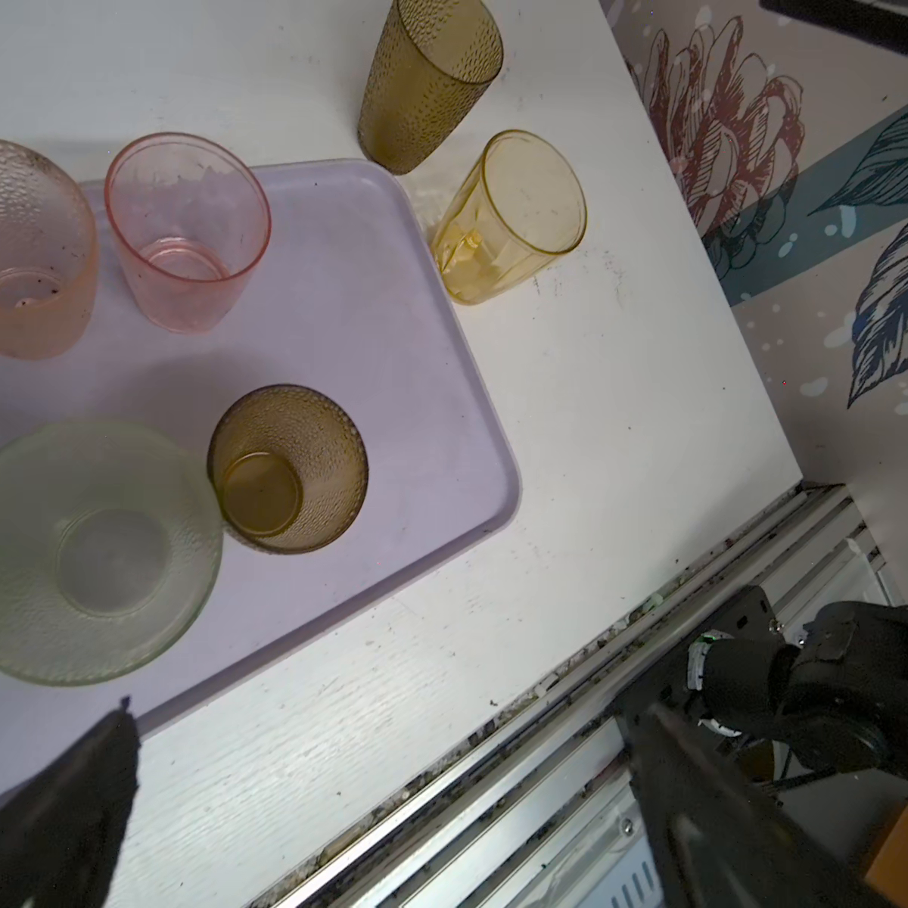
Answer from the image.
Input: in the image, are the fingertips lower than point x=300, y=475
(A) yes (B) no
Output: A
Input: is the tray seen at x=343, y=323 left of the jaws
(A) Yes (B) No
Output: A
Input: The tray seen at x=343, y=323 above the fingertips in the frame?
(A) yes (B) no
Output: A
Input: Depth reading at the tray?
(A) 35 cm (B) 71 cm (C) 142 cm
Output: A
